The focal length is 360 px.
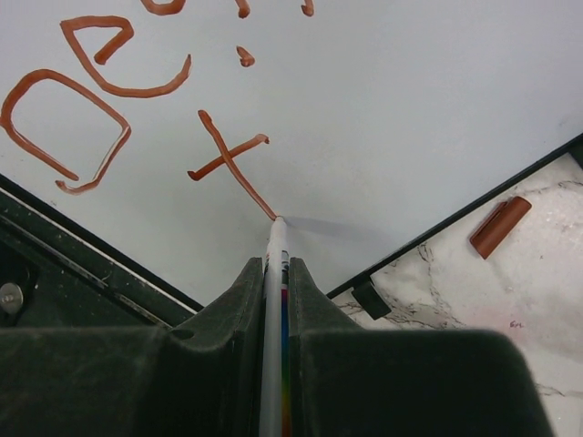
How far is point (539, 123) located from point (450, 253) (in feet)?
0.294

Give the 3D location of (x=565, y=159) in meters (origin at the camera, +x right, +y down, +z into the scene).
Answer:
(0.162, -0.036, 0.211)

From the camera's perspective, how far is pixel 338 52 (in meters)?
0.146

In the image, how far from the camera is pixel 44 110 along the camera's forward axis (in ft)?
0.455

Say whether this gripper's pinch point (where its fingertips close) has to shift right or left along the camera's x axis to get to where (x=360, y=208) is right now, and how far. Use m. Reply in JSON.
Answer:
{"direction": "right", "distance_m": 0.042}

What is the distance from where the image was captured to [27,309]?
33.1 cm

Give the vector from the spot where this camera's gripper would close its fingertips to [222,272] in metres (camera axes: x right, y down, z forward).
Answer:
(-0.035, 0.010, 0.055)

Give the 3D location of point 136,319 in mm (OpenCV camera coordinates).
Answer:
(-134, 83, 300)

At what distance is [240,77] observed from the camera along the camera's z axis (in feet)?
0.476

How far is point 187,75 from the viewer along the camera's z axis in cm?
14.1

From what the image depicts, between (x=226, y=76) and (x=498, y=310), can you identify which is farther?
(x=498, y=310)

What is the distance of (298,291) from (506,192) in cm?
17.6

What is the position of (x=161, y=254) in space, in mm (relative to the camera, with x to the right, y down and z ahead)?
(-70, 18, 189)

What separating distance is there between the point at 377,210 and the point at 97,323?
0.264 meters

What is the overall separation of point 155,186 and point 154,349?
0.464 feet

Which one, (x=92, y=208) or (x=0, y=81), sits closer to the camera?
(x=0, y=81)

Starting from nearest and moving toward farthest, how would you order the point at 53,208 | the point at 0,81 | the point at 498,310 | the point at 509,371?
the point at 509,371
the point at 0,81
the point at 53,208
the point at 498,310

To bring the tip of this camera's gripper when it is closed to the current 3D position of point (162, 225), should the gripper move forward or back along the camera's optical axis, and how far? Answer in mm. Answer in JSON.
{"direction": "forward", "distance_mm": 29}

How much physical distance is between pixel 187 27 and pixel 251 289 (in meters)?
0.099

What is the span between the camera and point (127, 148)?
0.503 feet

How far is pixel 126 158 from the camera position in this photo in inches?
6.12

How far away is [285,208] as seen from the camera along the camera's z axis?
186 millimetres

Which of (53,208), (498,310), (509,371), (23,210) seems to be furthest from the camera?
(23,210)

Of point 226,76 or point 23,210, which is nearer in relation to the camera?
point 226,76

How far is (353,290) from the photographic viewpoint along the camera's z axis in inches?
8.92

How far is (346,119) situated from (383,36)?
36 mm

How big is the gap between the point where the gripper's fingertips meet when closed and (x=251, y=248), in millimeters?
52
